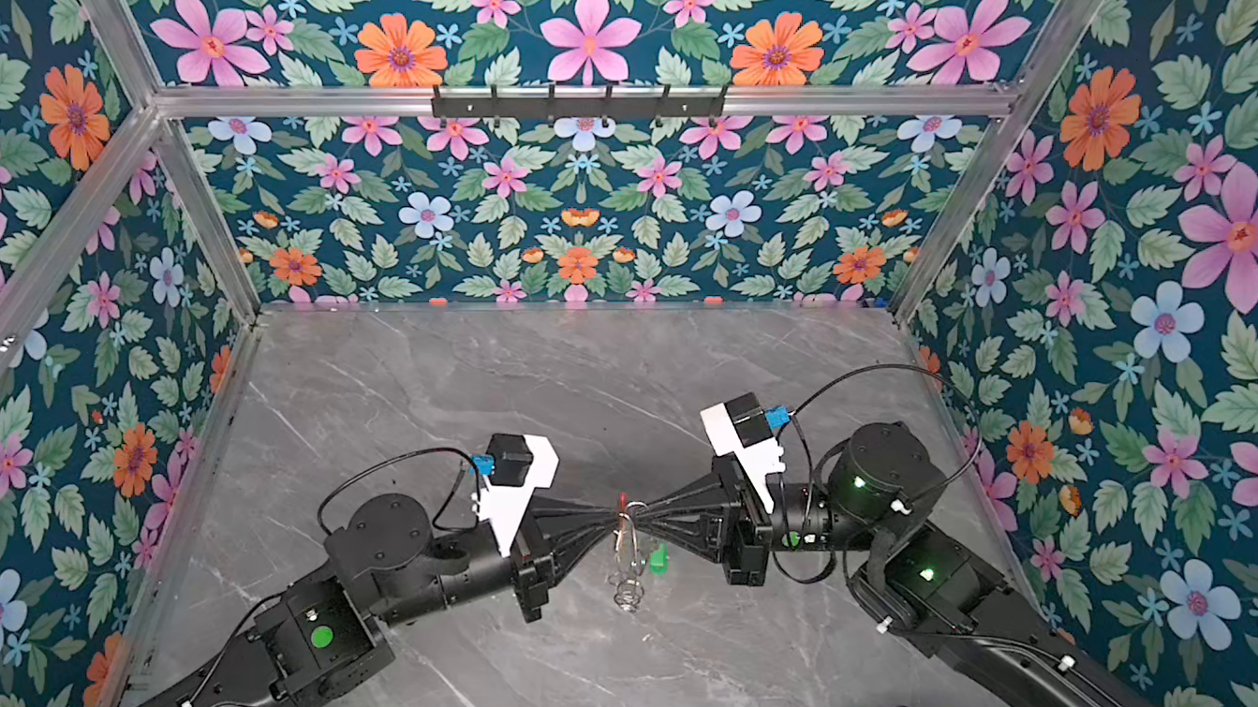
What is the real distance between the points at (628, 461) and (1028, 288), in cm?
61.1
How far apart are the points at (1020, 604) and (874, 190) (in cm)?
76.8
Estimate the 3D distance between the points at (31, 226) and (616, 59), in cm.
73.4
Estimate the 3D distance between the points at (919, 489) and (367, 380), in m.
0.852
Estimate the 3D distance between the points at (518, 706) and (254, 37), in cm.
90.6
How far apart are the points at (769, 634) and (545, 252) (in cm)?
68.0
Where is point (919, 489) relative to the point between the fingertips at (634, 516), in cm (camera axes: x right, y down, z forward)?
18.9, -4.0, -9.9
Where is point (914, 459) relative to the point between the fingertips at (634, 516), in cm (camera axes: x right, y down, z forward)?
19.5, -5.9, -8.0
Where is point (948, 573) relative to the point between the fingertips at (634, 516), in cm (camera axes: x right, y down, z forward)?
23.0, 3.0, -6.4
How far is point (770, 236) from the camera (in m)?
1.168
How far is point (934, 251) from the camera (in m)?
1.151
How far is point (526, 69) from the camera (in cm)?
93.4
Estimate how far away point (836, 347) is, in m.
1.174
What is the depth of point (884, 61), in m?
0.923
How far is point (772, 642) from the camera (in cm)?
86.7
